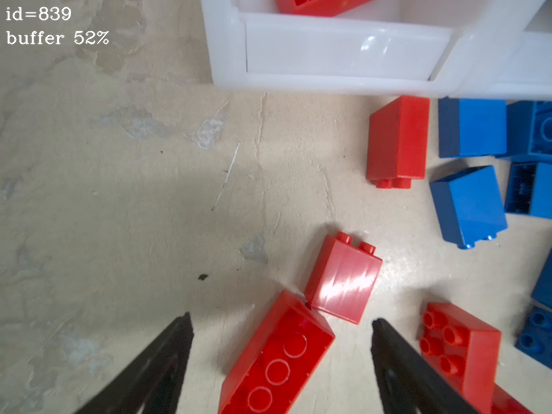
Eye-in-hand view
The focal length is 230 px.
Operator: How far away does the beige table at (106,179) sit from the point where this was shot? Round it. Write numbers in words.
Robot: thirteen centimetres
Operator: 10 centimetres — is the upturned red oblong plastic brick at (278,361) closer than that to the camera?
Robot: no
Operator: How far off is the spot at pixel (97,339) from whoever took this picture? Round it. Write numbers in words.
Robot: thirteen centimetres
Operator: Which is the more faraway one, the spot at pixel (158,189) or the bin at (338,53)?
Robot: the spot at pixel (158,189)
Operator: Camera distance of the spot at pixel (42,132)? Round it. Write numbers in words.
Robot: thirteen centimetres
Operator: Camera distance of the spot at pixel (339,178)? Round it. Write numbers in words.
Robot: fourteen centimetres
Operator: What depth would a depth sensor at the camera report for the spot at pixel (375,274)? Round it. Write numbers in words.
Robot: thirteen centimetres
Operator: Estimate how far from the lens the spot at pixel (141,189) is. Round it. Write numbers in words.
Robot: thirteen centimetres
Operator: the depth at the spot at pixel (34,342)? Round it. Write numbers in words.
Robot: thirteen centimetres
